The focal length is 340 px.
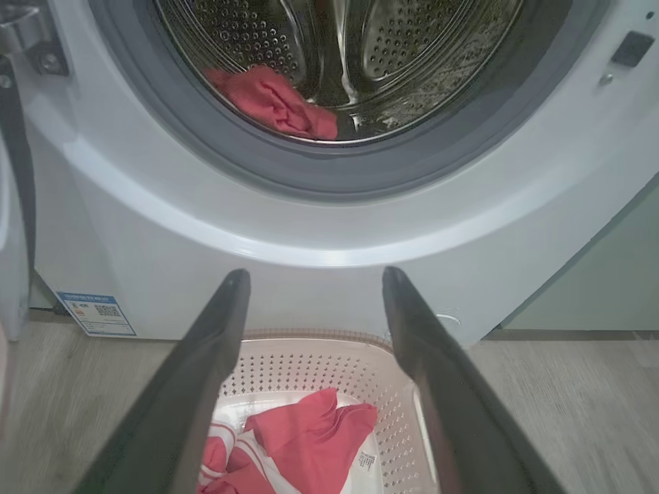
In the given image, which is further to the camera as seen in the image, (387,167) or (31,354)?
(31,354)

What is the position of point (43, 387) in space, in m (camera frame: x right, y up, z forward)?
(-0.427, -0.209, 0.474)

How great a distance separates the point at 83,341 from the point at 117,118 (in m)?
0.431

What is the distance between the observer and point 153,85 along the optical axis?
25.6cm

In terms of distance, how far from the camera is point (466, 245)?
0.375 m

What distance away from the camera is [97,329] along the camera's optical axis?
1.600ft

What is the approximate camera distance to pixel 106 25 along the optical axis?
222 millimetres

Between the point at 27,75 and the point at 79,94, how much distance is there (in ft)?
0.110

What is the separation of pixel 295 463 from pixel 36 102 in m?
0.479

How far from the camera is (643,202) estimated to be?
1.183 ft

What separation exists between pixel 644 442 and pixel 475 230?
22.96 inches

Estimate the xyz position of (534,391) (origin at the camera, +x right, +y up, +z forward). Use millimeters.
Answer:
(376, -265, 600)

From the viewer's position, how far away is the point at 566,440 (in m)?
0.544

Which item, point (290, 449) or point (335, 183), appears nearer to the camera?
point (335, 183)

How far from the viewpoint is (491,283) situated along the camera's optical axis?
43.4 cm

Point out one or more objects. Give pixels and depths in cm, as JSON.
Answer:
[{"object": "grey gasket", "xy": [272, 172], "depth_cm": 32.3}]

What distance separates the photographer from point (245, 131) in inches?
13.40

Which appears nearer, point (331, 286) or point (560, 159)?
point (560, 159)
